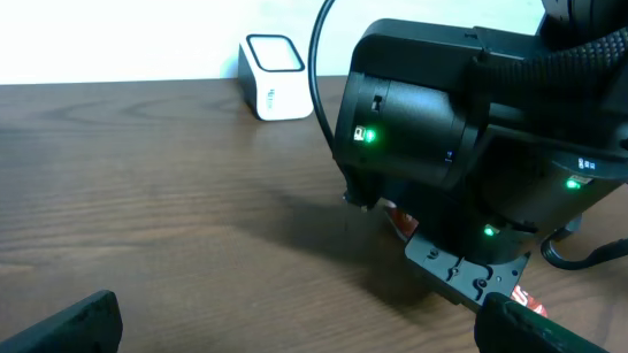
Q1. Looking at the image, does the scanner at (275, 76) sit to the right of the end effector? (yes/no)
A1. no

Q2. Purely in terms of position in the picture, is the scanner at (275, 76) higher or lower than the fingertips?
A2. higher

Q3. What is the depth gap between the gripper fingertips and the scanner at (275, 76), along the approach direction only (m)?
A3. 0.44 meters

